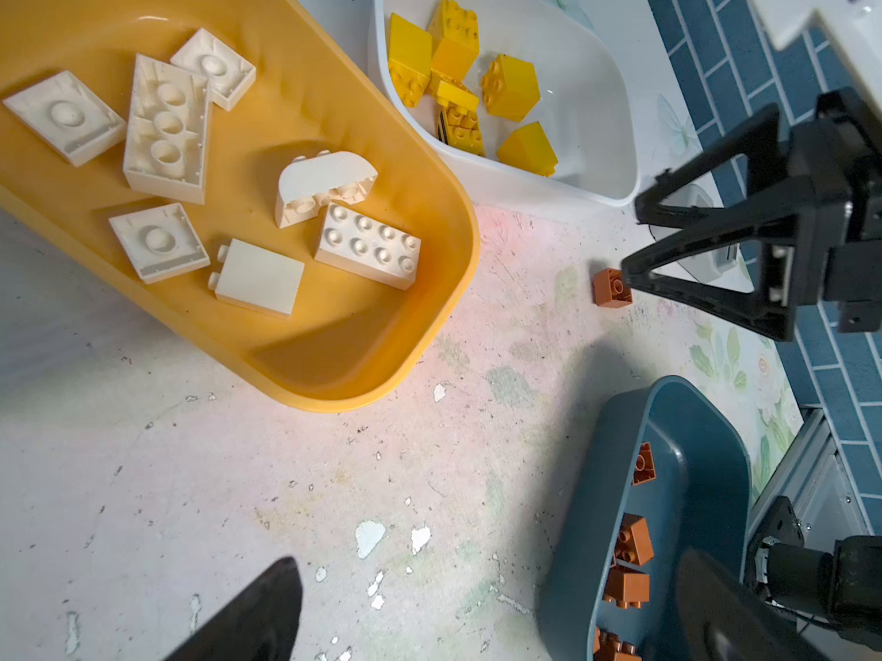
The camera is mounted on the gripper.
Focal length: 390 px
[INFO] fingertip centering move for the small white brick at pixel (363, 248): left: 8 cm / up: 3 cm
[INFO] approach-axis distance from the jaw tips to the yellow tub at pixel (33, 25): 18 cm
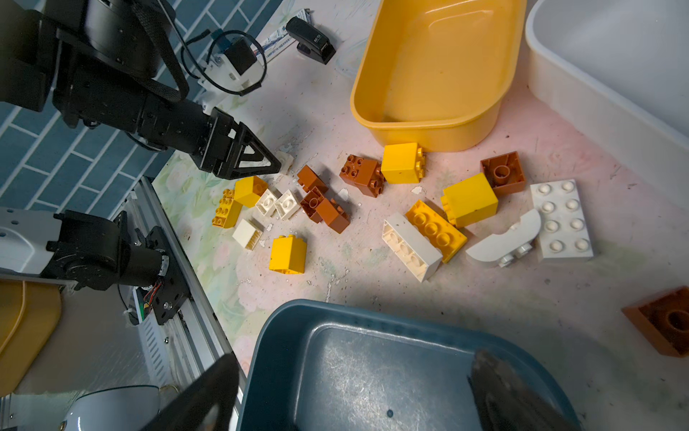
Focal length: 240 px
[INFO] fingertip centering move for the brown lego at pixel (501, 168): right: 15 cm / up: 3 cm
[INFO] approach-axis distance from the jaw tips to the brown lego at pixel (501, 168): 17 cm
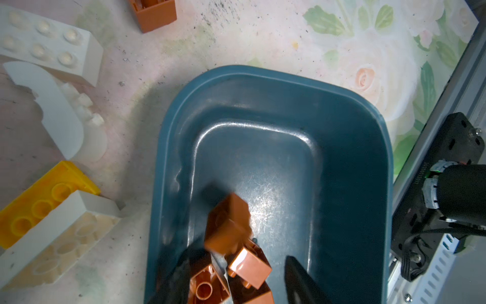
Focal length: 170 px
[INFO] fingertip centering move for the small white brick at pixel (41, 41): left: 13 cm / up: 11 cm
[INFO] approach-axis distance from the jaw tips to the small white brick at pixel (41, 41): 8 cm
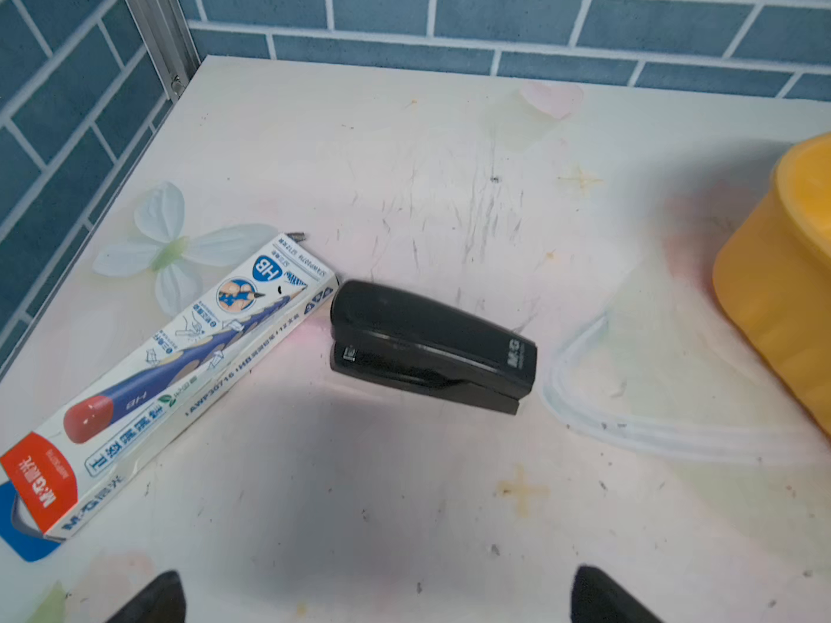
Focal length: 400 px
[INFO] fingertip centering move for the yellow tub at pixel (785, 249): right: 19 cm / up: 4 cm
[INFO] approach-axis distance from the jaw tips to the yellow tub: 12 cm
